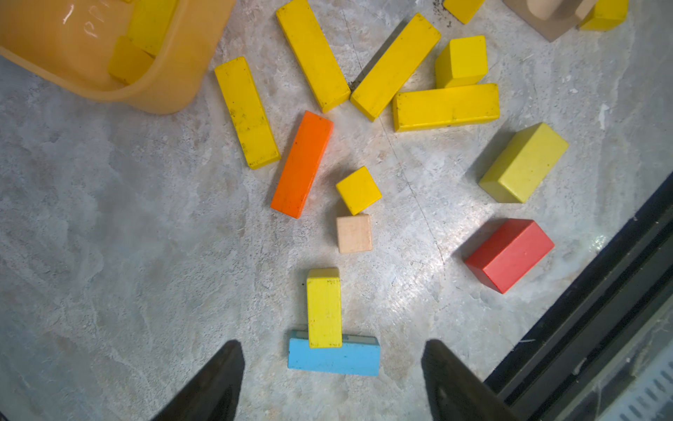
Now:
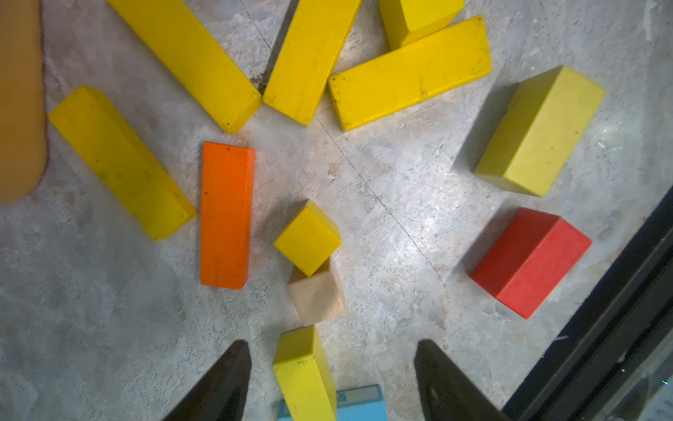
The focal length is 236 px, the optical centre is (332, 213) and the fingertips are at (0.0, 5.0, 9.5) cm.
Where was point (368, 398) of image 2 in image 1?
[367, 342]
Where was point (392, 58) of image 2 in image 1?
[437, 92]
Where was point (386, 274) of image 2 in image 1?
[402, 242]
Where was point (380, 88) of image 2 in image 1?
[427, 108]
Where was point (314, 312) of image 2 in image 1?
[350, 243]
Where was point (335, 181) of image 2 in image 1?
[381, 163]
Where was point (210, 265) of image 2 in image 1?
[281, 194]
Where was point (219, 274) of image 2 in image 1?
[285, 202]
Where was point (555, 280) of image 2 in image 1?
[527, 267]
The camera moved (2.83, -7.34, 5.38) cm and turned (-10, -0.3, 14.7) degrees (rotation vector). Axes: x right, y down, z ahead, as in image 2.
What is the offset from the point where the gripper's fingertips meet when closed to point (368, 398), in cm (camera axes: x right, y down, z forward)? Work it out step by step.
Match in image 1: (367, 342)
Lens distortion: small
Without the rotation = (367, 342) rotated by (10, 0.3, -14.7) degrees = (390, 281)
Shift in y = 281 - 398 = -117 px
Pixels from centre = 281 - 213 = 68 px
Depth = (focal length * move down - pixels from centre * move ahead) / shift = (236 * (-7.34) - 68 * 5.38) / (-117) = (-1732.24 - 365.84) / (-117) = -2098.08 / (-117) = 17.9 cm
Right of the camera ~ 2.7 cm
Down from the camera ~ 13.2 cm
From the fingertips = (right, down, depth) - fingertips = (2.7, 13.2, 17.9) - (0.0, 5.0, 9.5) = (2.7, 8.2, 8.4) cm
Between the fingers? no
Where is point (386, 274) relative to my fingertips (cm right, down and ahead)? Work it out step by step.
Match in image 1: (402, 242)
Lens distortion: small
Without the rotation = (402, 242) rotated by (10, 0.3, -14.7) degrees = (403, 182)
Shift in y = 182 - 274 = -92 px
Pixels from centre = 182 - 213 = -31 px
Depth = (focal length * move down - pixels from centre * move ahead) / shift = (236 * (-7.34) - (-31) * 5.38) / (-92) = (-1732.24 - (-166.78)) / (-92) = -1565.46 / (-92) = 17.0 cm
Right of the camera ~ 3.9 cm
Down from the camera ~ 4.1 cm
From the fingertips = (right, down, depth) - fingertips = (3.9, 4.1, 17.0) - (0.0, 5.0, 9.5) = (3.9, -0.9, 7.5) cm
Between the fingers? no
